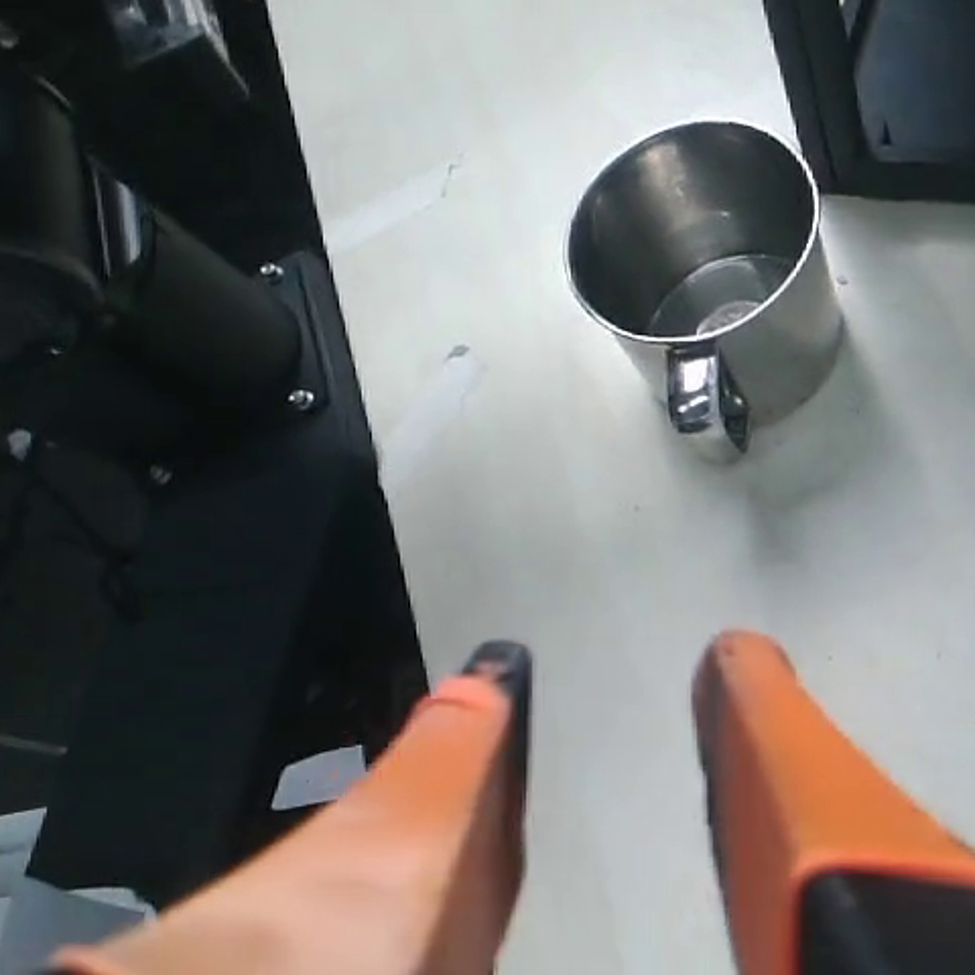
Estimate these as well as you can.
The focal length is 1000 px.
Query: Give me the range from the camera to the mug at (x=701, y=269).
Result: 0.395 meters
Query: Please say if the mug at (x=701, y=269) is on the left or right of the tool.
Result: right
